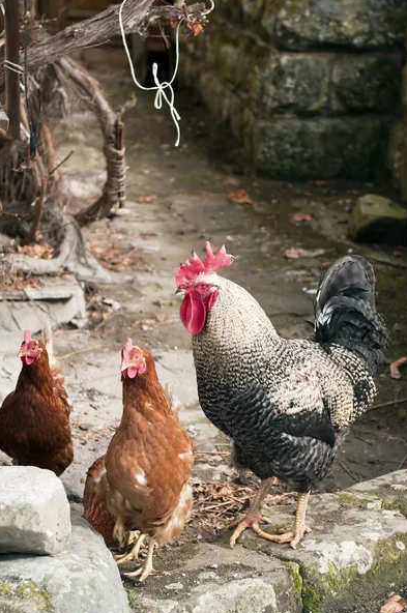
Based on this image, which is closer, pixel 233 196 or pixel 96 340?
pixel 96 340

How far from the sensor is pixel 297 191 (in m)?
9.81

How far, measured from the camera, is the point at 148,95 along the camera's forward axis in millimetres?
12832

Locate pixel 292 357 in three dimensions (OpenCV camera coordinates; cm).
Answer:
(41, 24, 430)

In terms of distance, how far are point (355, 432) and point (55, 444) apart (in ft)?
6.79

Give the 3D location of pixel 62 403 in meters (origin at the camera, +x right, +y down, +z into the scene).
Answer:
(-0.71, 0.49, 4.71)

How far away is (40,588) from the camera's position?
3.29m

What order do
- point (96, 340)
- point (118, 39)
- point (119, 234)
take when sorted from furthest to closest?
point (118, 39)
point (119, 234)
point (96, 340)

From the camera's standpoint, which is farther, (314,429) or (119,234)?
(119,234)

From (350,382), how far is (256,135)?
238 inches

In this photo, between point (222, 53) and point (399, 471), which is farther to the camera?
point (222, 53)

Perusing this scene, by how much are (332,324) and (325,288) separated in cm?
19

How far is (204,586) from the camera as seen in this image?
12.2 feet

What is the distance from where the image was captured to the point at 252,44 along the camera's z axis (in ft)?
33.7

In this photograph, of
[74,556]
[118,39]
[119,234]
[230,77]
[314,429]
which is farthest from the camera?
[118,39]

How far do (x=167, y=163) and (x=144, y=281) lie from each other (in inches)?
129

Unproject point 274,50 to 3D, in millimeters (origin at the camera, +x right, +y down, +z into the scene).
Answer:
(739, -2649, 9667)

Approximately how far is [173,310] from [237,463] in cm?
280

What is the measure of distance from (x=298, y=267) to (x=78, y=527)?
4.59 meters

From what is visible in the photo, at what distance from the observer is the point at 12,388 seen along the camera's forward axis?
566 cm

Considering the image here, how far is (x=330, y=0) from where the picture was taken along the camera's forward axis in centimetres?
944

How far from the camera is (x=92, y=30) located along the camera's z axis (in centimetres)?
433

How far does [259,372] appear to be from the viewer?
4.13 meters
